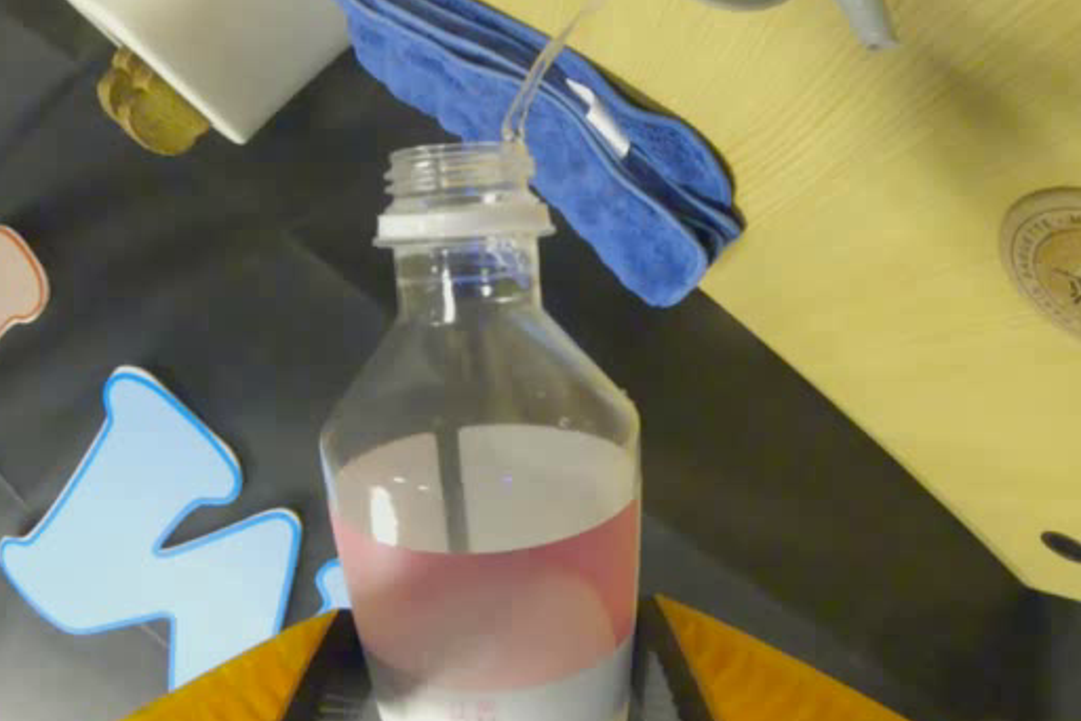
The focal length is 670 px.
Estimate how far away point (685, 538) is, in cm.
46.9
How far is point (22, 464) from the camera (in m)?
0.489
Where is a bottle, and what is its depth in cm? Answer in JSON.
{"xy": [483, 426], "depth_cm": 10.3}
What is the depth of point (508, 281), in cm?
11.2
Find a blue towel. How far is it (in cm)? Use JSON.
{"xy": [633, 180], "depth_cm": 41.9}
